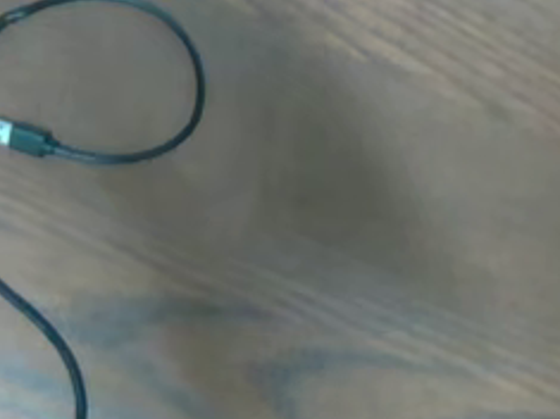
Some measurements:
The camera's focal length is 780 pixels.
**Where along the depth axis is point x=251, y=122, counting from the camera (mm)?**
Its depth is about 480 mm.

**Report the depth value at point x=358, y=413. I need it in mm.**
About 432 mm.

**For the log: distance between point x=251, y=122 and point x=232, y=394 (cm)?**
Around 16.2 cm, point to point.

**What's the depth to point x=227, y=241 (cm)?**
Estimated at 45.2 cm.

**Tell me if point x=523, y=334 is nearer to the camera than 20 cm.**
no

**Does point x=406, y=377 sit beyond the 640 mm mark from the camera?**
no

